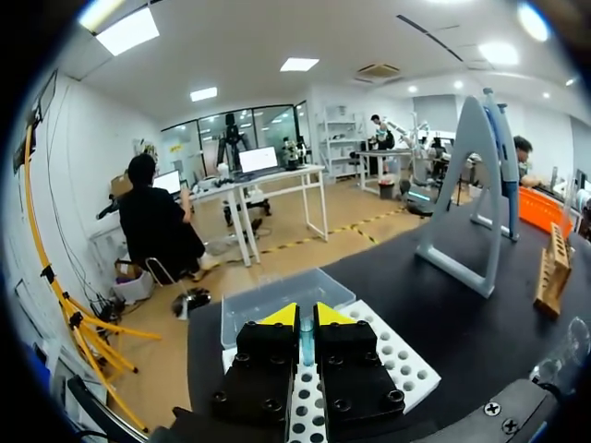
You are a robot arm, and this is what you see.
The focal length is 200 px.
Which sits in front relative to the camera, the spot at (207, 161) or the tip box at (392, 355)?
the tip box at (392, 355)

From this vantage point, how far off is the spot at (247, 366)? Roughly is fine. Write numbers in words.
six centimetres

How far is the spot at (269, 260) from me, looking through this camera? Roughly is fine. Write numbers in words.
one hundred seventy-nine centimetres

Is the separation between the spot at (359, 149) and the camera under 1000 centimetres? Answer yes or no.
yes

Work out how far the spot at (286, 76) is from the camera's viewpoint. Roughly is fine. Write numbers in words.
three hundred twenty-six centimetres

